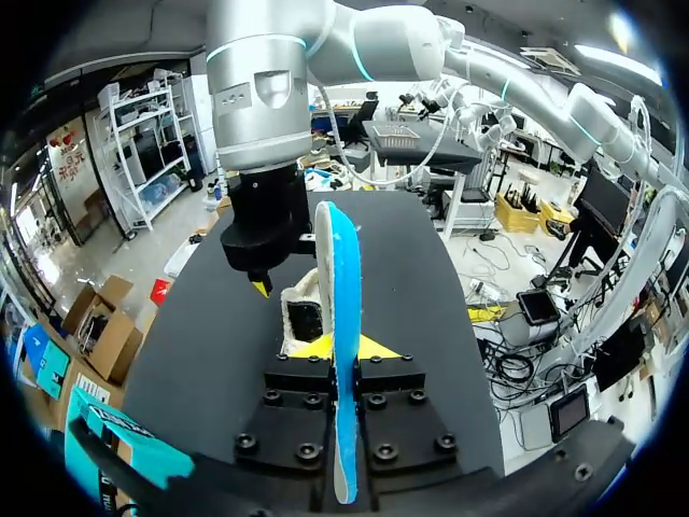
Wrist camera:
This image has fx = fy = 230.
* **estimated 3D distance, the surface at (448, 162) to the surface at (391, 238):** 0.998 m
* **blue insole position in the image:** (342, 280)
